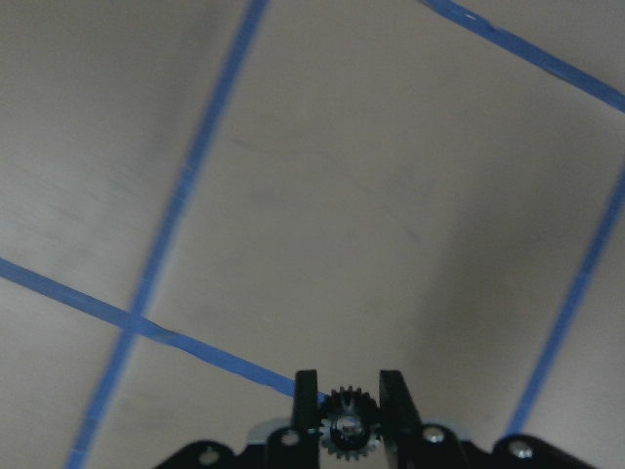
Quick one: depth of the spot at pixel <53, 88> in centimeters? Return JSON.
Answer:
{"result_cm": 24.7}
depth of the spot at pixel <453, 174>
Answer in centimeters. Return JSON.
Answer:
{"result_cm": 26.6}
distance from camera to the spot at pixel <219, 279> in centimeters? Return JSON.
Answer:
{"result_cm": 26.3}
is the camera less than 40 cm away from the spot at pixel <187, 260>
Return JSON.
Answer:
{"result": true}
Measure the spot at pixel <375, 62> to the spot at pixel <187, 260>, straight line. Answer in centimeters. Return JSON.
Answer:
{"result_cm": 15.6}
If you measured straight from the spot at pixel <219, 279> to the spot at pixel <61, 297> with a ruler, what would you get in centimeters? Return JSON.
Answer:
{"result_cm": 9.0}
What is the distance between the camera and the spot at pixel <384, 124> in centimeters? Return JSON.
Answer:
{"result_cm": 26.1}
